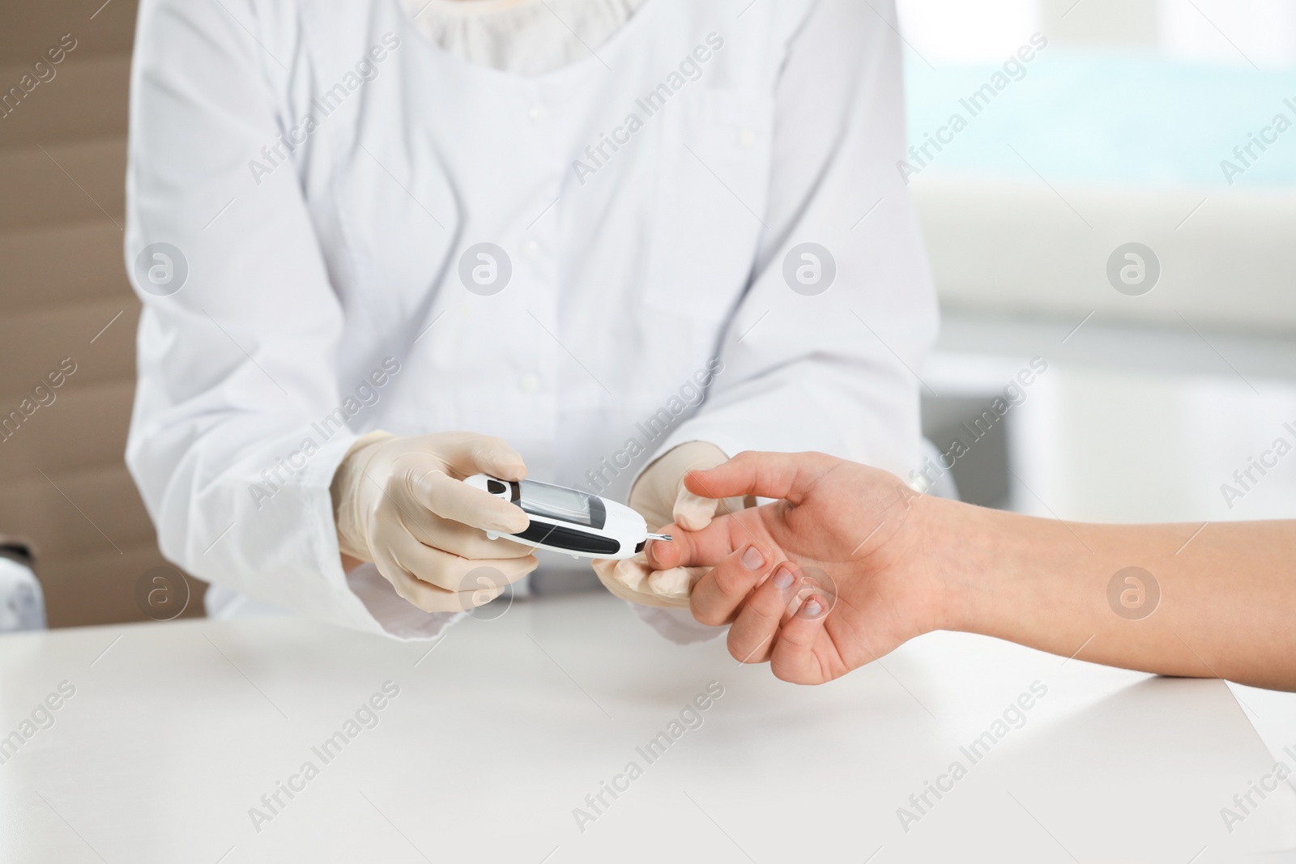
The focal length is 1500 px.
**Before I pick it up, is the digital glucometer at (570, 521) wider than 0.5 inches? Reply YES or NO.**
YES

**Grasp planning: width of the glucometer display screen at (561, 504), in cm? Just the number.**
1.6

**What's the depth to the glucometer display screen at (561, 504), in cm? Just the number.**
79.9

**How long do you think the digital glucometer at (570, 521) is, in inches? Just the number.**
4.5

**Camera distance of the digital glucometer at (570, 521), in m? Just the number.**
0.792

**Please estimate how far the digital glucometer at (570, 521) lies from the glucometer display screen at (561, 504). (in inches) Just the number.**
0.5

